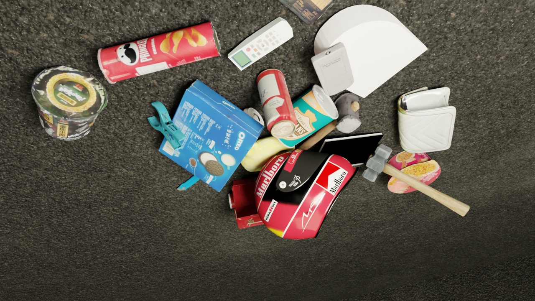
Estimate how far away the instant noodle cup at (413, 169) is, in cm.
129.8
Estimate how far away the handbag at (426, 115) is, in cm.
108.2
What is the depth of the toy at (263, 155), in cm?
110.3
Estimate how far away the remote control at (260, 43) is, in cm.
81.9
